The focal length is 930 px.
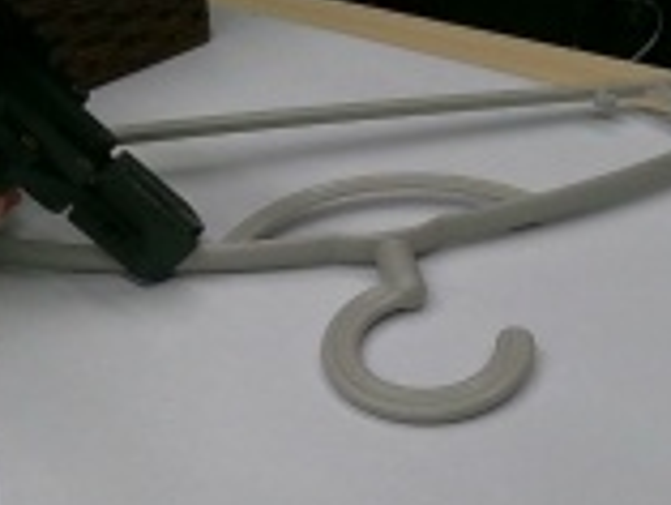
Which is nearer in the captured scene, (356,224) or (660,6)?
(356,224)

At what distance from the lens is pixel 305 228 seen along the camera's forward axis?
36.3cm

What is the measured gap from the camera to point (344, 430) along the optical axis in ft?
0.870

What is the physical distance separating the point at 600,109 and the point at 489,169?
0.229ft

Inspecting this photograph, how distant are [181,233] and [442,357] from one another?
10.2 centimetres

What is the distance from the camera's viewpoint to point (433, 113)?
1.413 ft

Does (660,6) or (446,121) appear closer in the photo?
(446,121)

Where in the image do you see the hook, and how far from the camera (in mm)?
(425, 404), 266 mm

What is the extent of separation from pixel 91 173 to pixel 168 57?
22.7cm

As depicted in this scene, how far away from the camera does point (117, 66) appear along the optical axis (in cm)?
50.2

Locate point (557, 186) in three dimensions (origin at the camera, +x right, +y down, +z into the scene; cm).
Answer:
(8.9, -2.6, 37.6)

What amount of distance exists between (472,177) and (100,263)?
5.78 inches

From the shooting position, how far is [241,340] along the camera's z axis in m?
0.306

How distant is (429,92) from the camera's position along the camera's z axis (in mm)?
464

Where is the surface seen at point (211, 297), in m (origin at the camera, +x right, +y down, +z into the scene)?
(-0.044, 0.016, 0.328)

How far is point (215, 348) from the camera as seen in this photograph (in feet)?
0.992

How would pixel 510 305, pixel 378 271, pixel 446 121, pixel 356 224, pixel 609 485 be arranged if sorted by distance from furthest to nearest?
pixel 446 121 → pixel 356 224 → pixel 378 271 → pixel 510 305 → pixel 609 485

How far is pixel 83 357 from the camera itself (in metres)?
0.304
